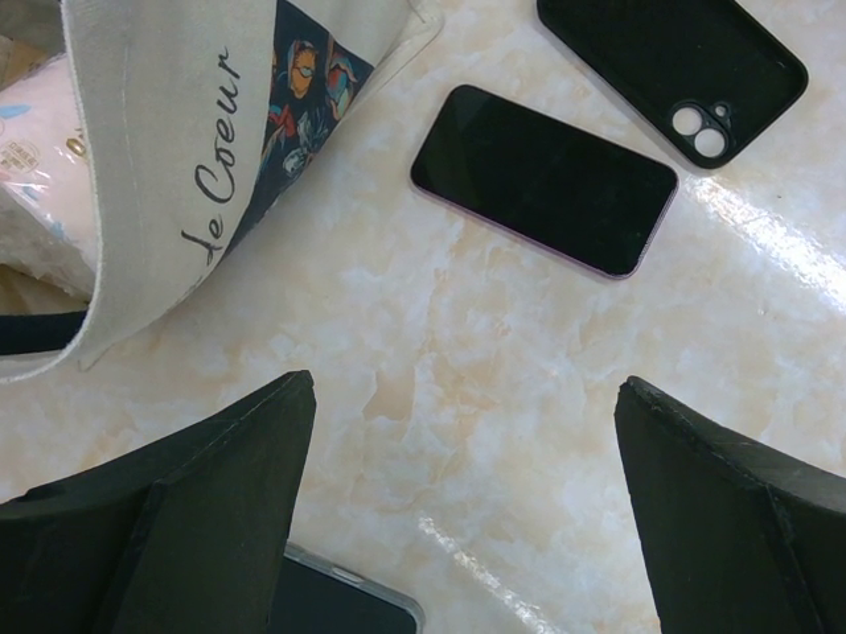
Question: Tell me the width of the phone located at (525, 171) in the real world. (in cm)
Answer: 6.9

